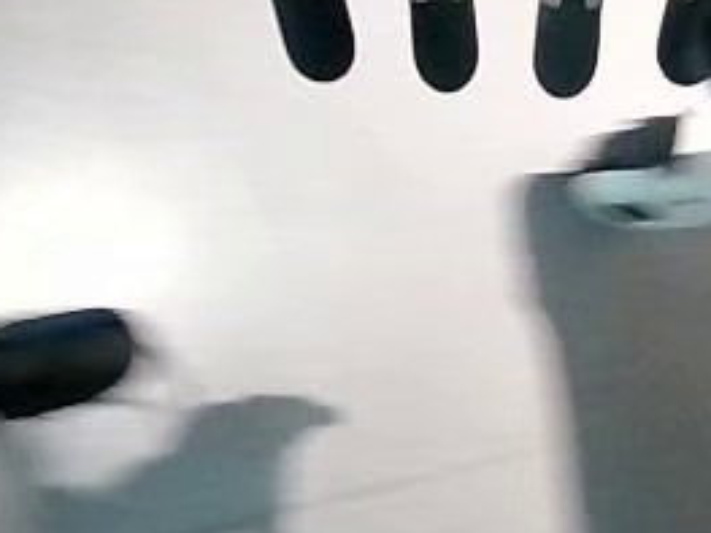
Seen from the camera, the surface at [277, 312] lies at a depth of 0.563 m.
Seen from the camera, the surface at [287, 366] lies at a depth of 0.558 m.
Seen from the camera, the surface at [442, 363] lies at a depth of 0.555 m.
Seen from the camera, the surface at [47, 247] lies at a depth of 0.560 m.
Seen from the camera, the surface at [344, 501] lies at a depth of 0.542 m.
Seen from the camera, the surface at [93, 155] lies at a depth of 0.572 m.
